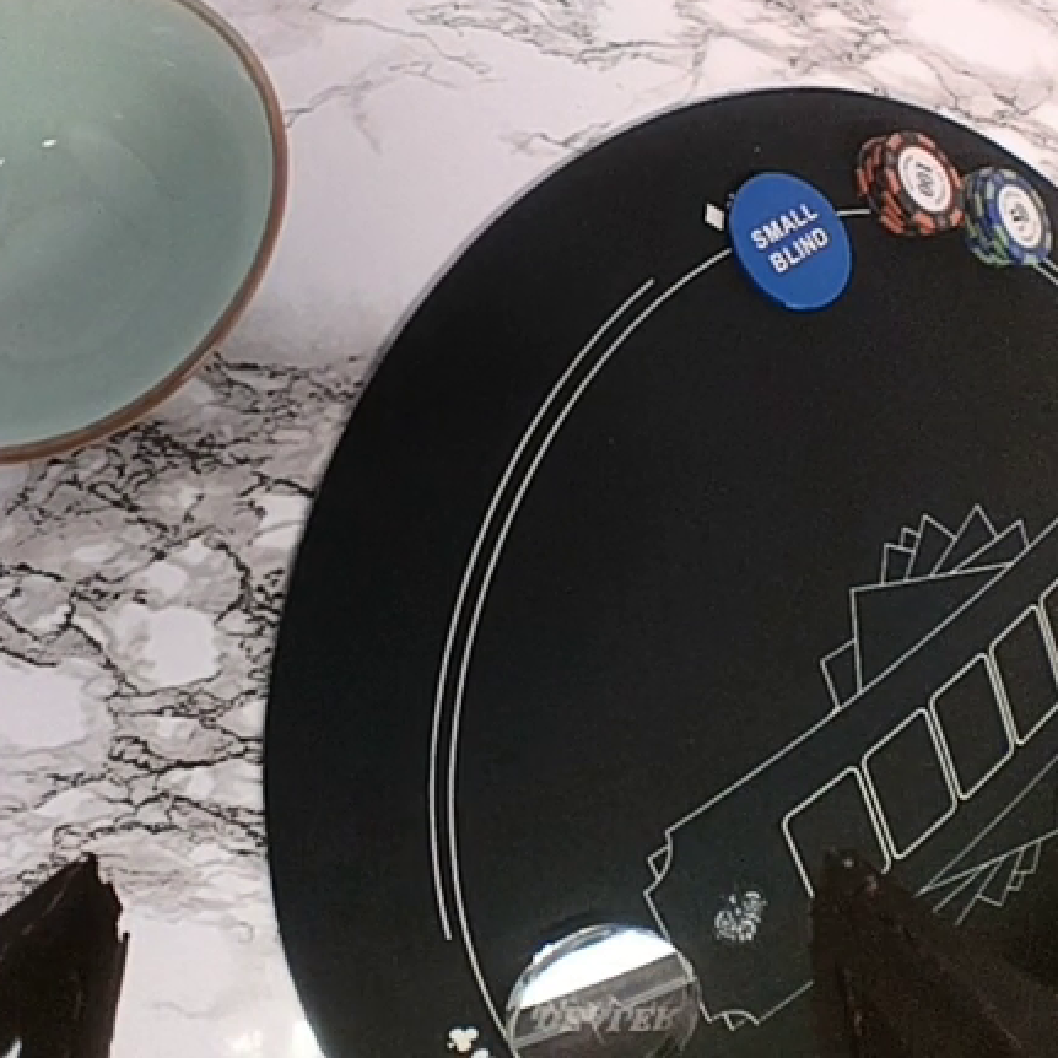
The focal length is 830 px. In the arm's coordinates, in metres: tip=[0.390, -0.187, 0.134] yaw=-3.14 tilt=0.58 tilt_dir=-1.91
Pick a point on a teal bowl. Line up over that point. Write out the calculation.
Teal bowl: pixel (38, 192)
Spot straight below the gripper: (364, 738)
Gap right in the picture ≈ -0.088 m
Gap up in the picture ≈ 0.139 m
Picture right, in the arm's axes = (cos(yaw), sin(yaw)) = (cos(-3.14), sin(-3.14)) = (-1.000, -0.002)
Picture up, in the arm's axes = (-sin(yaw), cos(yaw)) = (0.002, -1.000)
Move = gap right * picture right + gap up * picture up = -0.088 * (-1.000, -0.002) + 0.139 * (0.002, -1.000) = (0.088, -0.139) m
Goal = tip + move = (0.390, -0.187) + (0.088, -0.139) = (0.478, -0.326) m
Distance to move = sqrt(0.088^2 + (-0.139)^2) = 0.165 m
Lined up already (within 0.02 m)? 0.165 >= 0.02, so no
